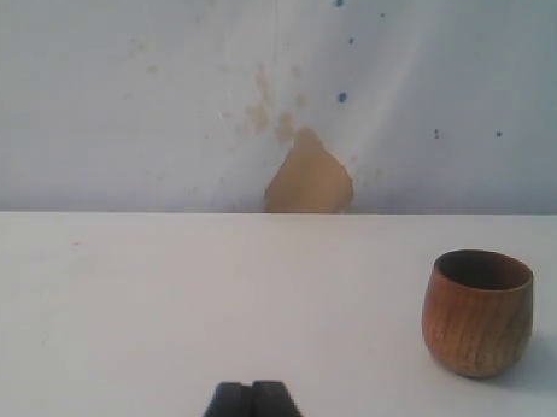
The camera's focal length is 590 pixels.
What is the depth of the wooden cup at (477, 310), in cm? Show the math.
Real span ≈ 8.3 cm
Edges: (470, 378), (484, 251)
Apparent span = √((484 − 470)² + (378 − 251)²) = 128 px
Distance from the camera = focal length × real span / apparent span = 590 × 8.3 / 128 = 38.3 cm
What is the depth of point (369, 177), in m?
0.652
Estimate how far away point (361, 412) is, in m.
0.355
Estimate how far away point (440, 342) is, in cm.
37.3
